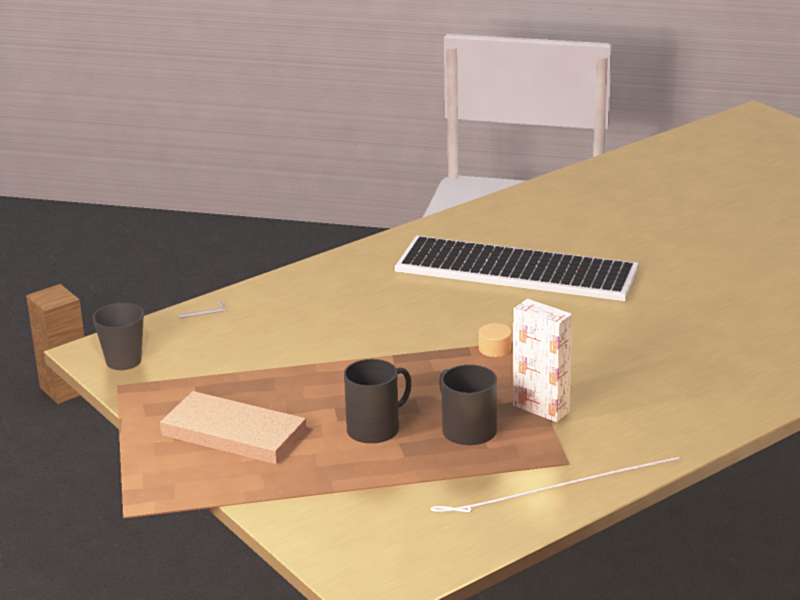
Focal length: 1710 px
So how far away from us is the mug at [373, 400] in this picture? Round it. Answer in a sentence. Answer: The camera is 266 cm from the mug at [373, 400].
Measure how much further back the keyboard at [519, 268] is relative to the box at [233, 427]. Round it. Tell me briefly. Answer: Around 47 cm, I think.
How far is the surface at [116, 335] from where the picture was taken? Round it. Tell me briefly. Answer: 287 cm or so.
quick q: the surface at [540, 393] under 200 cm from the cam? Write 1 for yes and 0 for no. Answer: 0
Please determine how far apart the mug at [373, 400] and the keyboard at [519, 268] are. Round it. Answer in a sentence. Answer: My estimate is 61 cm.
